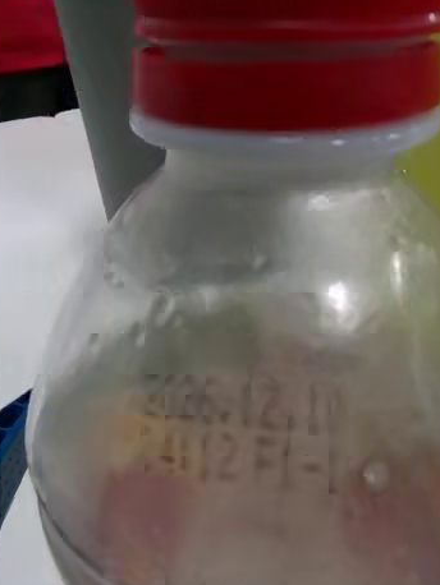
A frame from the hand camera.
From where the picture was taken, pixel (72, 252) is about 443 mm away.
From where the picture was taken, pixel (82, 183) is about 590 mm away.
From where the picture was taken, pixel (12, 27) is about 1118 mm away.
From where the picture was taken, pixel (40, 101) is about 1219 mm away.
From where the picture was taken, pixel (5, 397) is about 281 mm away.
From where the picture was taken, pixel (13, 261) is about 428 mm away.
